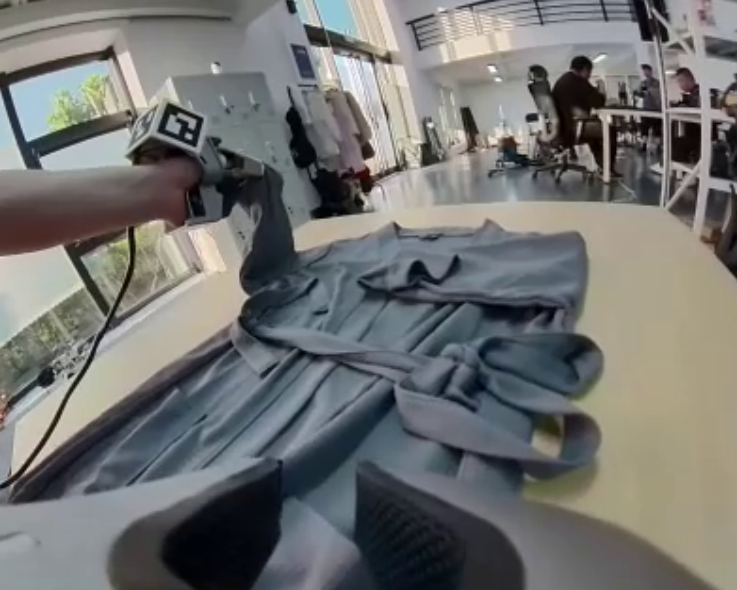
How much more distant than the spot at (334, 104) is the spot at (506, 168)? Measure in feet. about 3.2 feet
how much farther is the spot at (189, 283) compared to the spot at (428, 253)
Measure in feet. about 5.4 feet
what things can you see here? there's a grey-blue garment with a tied belt on a pale table, an arm with a marker-covered device, a black cable, hanging clothes, windows, and people at desks in the back.
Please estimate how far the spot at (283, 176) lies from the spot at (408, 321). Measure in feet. about 7.8 feet
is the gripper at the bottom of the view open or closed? it's open
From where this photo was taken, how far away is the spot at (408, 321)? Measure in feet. about 1.0 feet
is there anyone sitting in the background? yes, someone in dark clothes is sitting at a desk back there.
